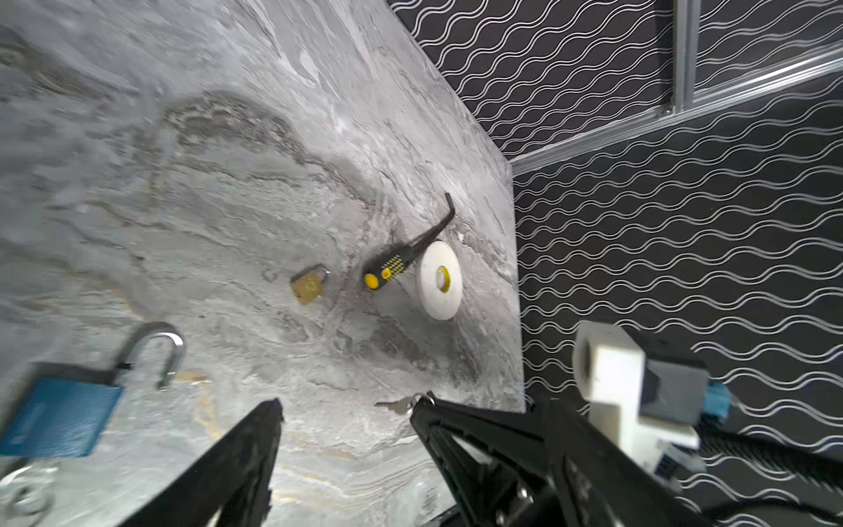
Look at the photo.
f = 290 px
Prompt: If this photo were cut into a left photo and a right photo, which one, left or right, would the blue padlock seen at 68,403 mostly be missing from?
Options: right | left
Response: right

Prompt: Should the photographer's focus distance for the brass padlock seen at 305,284 be set farther or nearer compared with that for the blue padlock seen at 68,403?
Options: nearer | farther
Response: farther

Prompt: Scanning this photo from top to bottom, which of the brass padlock seen at 305,284 or the blue padlock seen at 68,403 do you reach last?
Options: the blue padlock | the brass padlock
Response: the blue padlock

Prompt: Suppose a haze effect is added that grows stronger toward the top of the picture; which of the brass padlock seen at 305,284 or the blue padlock seen at 68,403 looks hazier?
Options: the brass padlock | the blue padlock
Response: the brass padlock

Prompt: After exchanging the positions of the brass padlock seen at 305,284 and the blue padlock seen at 68,403, would the camera see the blue padlock seen at 68,403 as the more distant of the two?
Options: yes | no
Response: yes

Prompt: If the blue padlock seen at 68,403 and the brass padlock seen at 305,284 were swept leftward together in the camera's view, which of the blue padlock seen at 68,403 or the brass padlock seen at 305,284 would be at the back, liable to be bumped from behind?
Options: the brass padlock | the blue padlock
Response: the brass padlock

